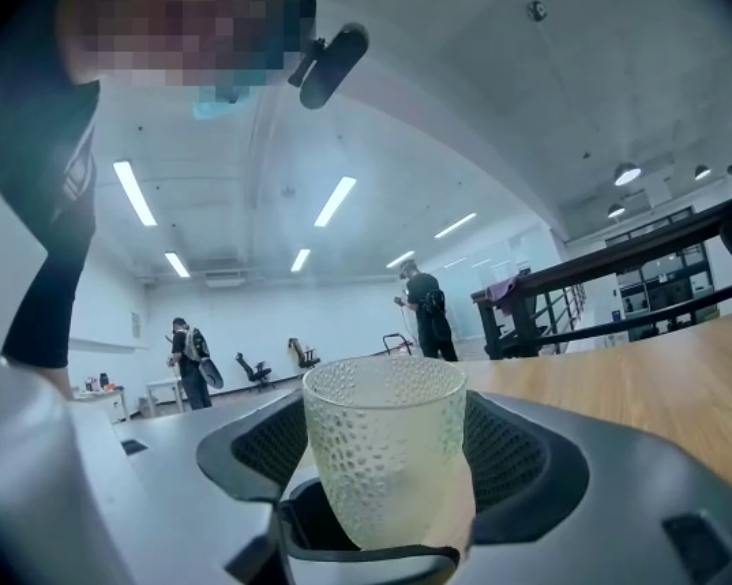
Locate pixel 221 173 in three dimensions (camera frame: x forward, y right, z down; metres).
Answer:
(2.454, -2.129, -1.704)

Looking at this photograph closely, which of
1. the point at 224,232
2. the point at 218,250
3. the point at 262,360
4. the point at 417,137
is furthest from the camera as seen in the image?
the point at 262,360

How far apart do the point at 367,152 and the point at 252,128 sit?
1.675m

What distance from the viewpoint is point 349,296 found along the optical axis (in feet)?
21.421

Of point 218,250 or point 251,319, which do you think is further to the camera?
point 251,319

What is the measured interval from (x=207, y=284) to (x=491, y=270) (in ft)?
24.127

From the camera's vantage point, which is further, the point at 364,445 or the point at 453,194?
the point at 453,194

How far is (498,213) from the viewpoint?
14.242 ft

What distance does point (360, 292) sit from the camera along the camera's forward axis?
21.965 feet

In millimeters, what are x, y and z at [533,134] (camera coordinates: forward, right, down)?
(1976, 2390, -2353)

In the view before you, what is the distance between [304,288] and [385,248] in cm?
270.9

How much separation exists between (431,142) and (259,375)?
6.367 metres

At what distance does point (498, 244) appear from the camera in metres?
4.330

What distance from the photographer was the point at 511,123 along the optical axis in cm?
188.1

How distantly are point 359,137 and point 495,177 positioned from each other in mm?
1979

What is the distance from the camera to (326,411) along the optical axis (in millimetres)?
66

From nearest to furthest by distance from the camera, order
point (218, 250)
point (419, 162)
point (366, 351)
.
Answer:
point (419, 162) → point (218, 250) → point (366, 351)

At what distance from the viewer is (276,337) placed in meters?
5.500

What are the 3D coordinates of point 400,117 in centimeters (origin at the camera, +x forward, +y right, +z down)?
(106.3, 19.3, -111.2)

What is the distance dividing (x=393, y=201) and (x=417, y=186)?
2.017 feet

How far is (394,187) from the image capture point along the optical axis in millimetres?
3772

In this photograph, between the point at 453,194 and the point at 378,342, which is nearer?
the point at 453,194

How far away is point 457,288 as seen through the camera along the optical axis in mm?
5132
